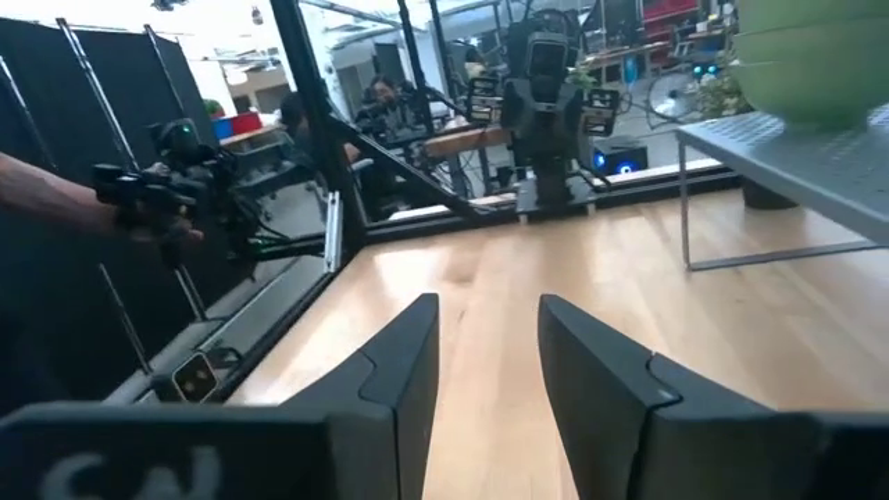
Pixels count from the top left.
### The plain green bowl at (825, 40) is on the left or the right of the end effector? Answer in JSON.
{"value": "right"}

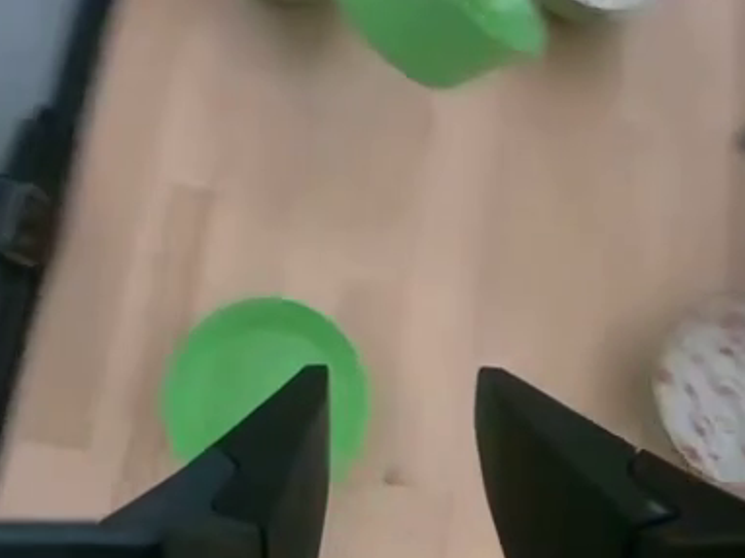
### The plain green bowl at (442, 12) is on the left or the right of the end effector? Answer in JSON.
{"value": "right"}

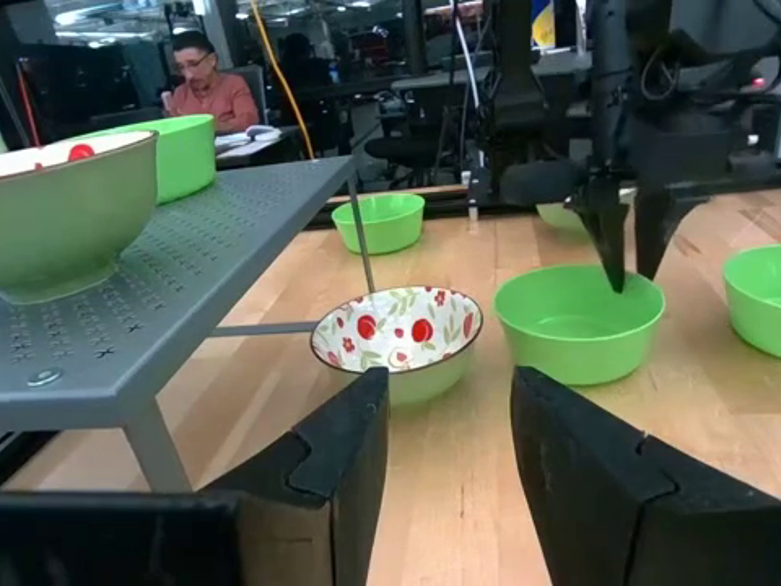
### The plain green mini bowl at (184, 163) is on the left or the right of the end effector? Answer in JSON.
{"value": "left"}

